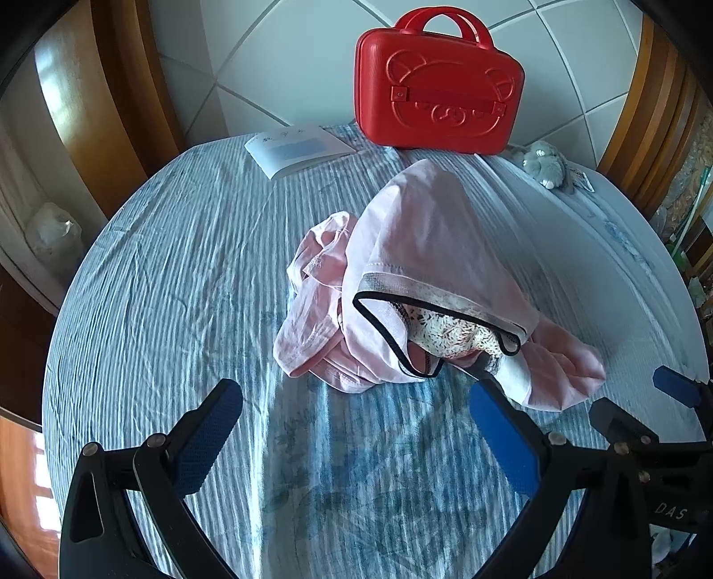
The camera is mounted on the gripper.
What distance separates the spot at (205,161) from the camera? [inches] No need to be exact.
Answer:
19 inches
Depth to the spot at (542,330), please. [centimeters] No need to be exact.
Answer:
26 centimeters
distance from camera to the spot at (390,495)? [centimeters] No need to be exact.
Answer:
20 centimeters
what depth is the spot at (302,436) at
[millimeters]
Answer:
227 millimeters
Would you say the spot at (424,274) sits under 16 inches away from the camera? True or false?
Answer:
true
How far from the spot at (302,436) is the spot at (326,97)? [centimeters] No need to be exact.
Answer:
81 centimeters
